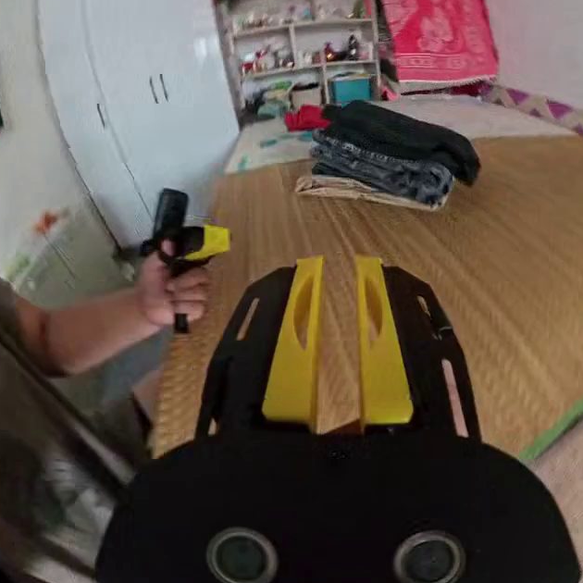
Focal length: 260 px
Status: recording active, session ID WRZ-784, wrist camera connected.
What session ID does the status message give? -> The session ID is WRZ-784.
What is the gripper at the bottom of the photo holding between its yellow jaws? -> Nothing, it's empty
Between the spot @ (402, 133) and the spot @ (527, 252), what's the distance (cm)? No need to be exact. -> 40
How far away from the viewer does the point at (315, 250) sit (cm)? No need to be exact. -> 56
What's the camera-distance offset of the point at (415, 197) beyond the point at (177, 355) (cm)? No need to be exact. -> 12
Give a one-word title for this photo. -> Laundry
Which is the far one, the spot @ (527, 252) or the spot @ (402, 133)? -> spot @ (402, 133)
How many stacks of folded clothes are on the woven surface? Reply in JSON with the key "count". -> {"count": 1}
